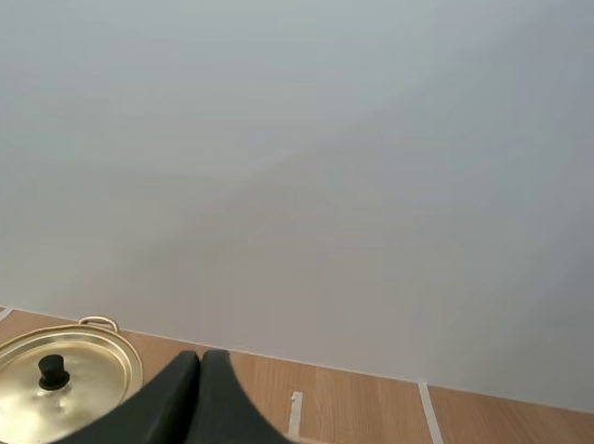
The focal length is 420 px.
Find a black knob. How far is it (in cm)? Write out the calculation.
Location: (51, 365)
Edge pixels: (53, 354), (55, 389)
Apparent size = √((55 − 53)² + (389 − 354)²) = 35 px
Physical size ≈ 3.3 cm
Depth = focal length × physical size ÷ apparent size = 420 × 3.3 ÷ 35 = 39.6 cm
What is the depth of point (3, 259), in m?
0.610
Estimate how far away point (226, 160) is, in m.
0.485
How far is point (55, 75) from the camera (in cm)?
47.7
